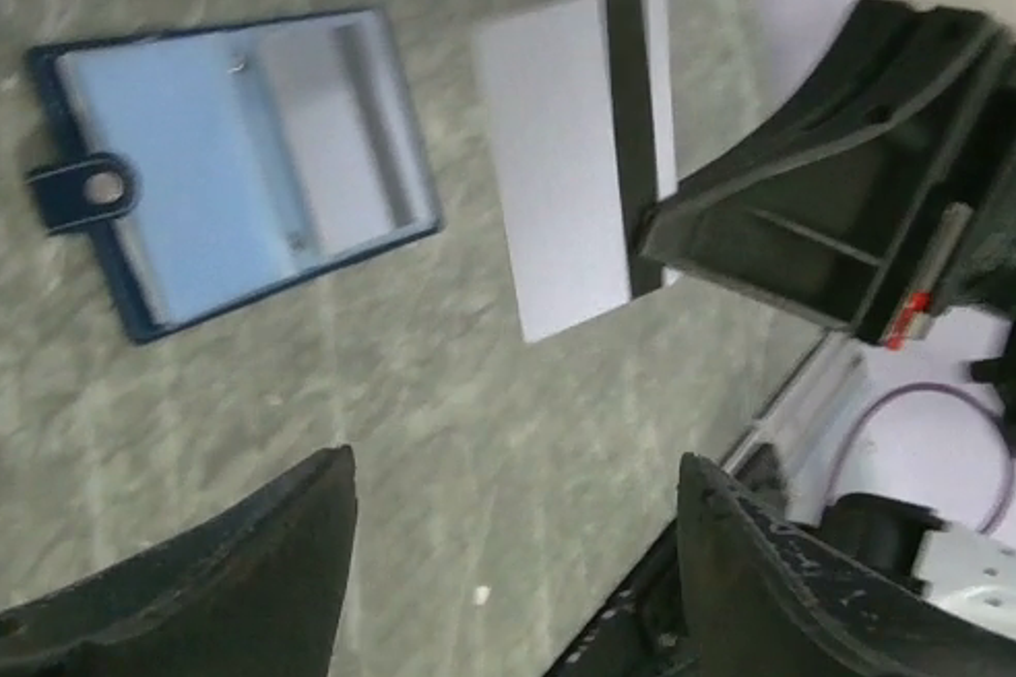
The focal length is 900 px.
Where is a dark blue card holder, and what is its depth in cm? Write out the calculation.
Location: (240, 178)
Opposite edges: (187, 32), (264, 296)
Apparent span = sqrt((264 - 187)**2 + (296 - 32)**2) = 275 px
True span ~ 10.1 cm
Distance = focal length * true span / apparent span = 900 * 10.1 / 275 = 33.1 cm
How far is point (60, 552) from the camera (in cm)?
30.4
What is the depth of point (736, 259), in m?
0.264
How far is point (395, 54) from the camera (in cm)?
39.2
